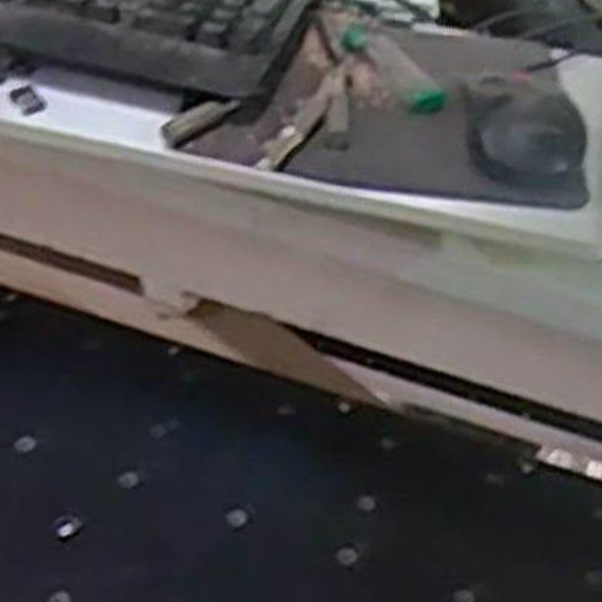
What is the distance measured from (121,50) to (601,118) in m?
0.275

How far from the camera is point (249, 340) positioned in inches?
48.66

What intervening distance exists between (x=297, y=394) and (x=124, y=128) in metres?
0.253

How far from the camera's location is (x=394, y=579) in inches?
28.30

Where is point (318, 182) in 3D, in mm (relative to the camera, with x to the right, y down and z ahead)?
(9, -60, 623)

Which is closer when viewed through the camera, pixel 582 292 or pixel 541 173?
pixel 541 173

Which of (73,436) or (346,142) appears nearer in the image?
(346,142)

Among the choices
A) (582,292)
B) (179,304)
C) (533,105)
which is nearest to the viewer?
(533,105)

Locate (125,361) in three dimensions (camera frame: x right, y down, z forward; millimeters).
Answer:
(-117, 41, 816)

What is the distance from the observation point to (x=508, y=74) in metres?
0.700

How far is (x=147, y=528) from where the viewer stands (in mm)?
724

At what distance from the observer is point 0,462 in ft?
2.423

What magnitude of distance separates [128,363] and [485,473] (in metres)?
0.241

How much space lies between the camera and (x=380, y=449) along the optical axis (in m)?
0.782

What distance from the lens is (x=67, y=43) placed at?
0.648 meters

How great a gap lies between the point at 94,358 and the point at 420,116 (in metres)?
0.278

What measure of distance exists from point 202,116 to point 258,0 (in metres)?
0.096

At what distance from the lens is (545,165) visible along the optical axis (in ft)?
2.087

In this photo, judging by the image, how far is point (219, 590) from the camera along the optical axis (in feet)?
2.304

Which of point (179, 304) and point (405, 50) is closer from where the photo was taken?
point (405, 50)

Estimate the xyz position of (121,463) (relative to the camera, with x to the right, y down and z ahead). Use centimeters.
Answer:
(-10.9, 9.9, 74.6)

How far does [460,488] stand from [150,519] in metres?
0.193

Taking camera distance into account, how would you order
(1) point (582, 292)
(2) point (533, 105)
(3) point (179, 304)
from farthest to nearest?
(3) point (179, 304) → (1) point (582, 292) → (2) point (533, 105)
